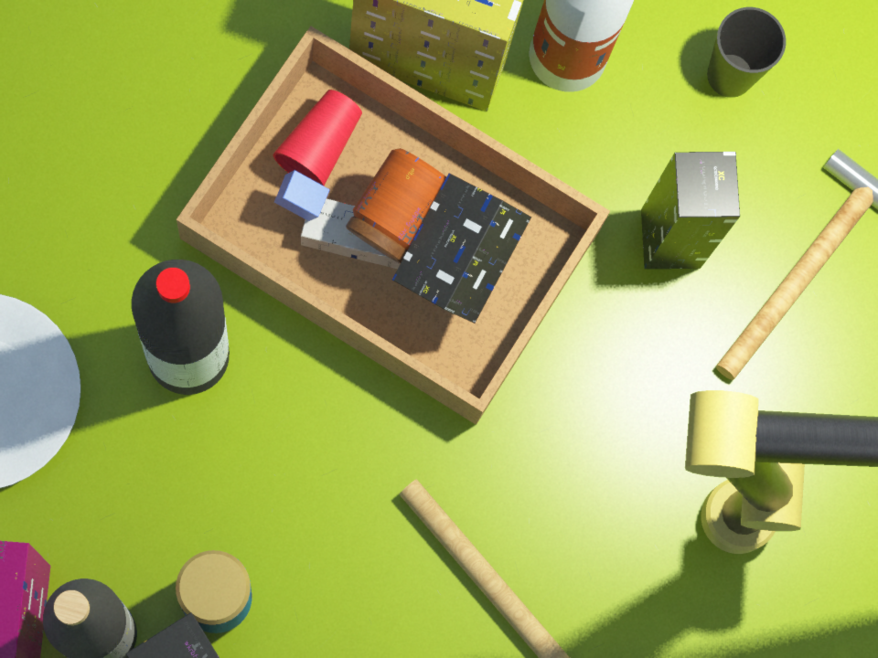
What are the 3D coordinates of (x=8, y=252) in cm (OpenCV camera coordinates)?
(-46.4, -8.2, 224.3)

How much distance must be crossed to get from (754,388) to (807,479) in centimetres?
11.3

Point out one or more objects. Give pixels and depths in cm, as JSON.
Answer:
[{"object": "can", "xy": [214, 590], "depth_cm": 206.8}, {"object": "cup", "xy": [319, 137], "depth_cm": 223.0}]

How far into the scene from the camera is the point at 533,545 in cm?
221.2

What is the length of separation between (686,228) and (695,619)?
0.418 m

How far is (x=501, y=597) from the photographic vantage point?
7.123 feet

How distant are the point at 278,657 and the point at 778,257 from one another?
0.701 m

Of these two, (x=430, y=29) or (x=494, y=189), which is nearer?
(x=430, y=29)

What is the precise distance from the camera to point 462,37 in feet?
7.004

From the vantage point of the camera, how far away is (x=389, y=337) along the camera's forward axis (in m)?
2.248

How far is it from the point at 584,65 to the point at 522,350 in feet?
1.039

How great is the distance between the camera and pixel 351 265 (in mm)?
2263

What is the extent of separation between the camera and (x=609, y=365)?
226.2cm

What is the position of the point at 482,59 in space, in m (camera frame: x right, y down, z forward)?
(0.045, -0.282, 2.175)

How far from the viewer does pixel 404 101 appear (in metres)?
2.258

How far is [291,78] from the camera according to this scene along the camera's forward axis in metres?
2.259

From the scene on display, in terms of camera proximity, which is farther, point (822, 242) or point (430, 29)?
point (822, 242)
